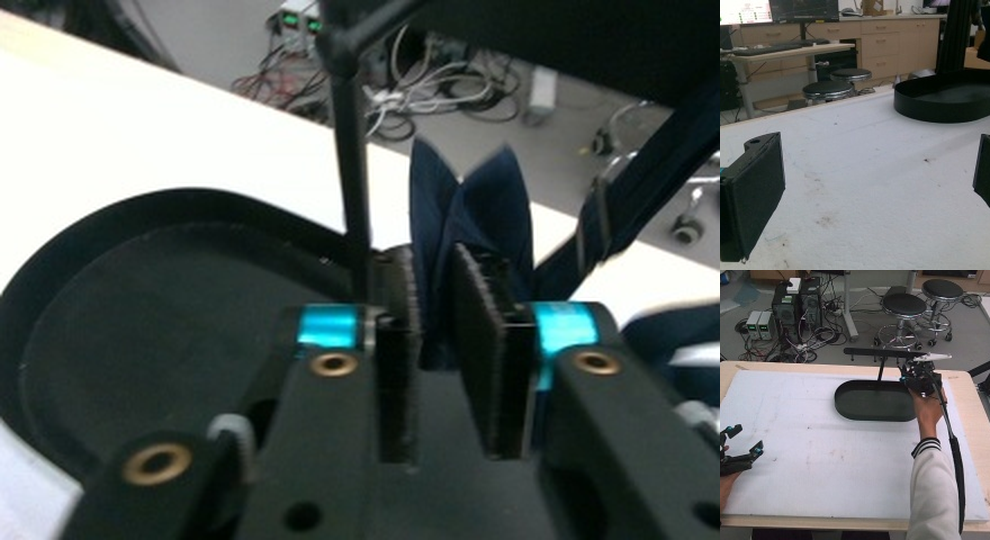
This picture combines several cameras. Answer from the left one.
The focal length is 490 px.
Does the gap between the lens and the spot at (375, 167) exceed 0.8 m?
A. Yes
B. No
B

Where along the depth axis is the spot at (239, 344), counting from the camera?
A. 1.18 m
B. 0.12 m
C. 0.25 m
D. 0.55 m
C

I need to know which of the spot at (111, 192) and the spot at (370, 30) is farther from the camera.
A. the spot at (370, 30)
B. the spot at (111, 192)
B

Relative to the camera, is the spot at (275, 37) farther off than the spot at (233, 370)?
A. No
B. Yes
B

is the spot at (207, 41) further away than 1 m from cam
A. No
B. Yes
B

